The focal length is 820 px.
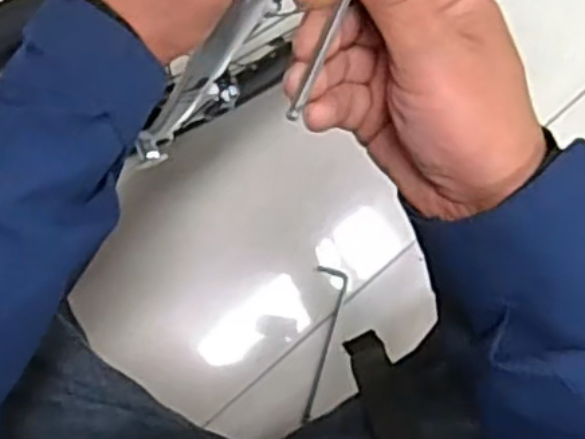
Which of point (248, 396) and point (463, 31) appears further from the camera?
point (248, 396)

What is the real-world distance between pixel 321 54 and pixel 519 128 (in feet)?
0.284

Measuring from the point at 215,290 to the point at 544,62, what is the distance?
476 mm

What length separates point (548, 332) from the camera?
1.137 ft

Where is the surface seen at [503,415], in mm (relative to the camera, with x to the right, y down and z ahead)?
(96, 89, 378)

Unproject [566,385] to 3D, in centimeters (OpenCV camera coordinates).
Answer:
(11.4, 6.9, 34.8)

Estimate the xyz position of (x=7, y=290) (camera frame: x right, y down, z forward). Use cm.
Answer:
(-13.4, 3.4, 38.3)

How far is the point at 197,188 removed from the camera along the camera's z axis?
3.040ft

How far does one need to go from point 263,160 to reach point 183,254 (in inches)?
5.54

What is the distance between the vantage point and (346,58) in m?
0.360

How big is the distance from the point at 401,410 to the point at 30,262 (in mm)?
296

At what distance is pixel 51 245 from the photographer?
15.68 inches

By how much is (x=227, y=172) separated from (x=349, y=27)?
1.938ft

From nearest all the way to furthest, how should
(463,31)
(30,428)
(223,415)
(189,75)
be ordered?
1. (463,31)
2. (30,428)
3. (189,75)
4. (223,415)

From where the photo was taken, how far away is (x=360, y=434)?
57.5 centimetres

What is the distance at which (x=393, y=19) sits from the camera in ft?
1.060

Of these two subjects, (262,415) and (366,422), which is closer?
(366,422)

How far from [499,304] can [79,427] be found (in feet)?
1.079

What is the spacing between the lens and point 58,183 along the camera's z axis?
402 mm

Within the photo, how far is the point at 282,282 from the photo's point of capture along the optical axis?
932mm

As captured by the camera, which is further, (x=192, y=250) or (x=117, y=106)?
(x=192, y=250)

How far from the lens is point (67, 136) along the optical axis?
0.403 m

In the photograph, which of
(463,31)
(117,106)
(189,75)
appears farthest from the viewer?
(189,75)
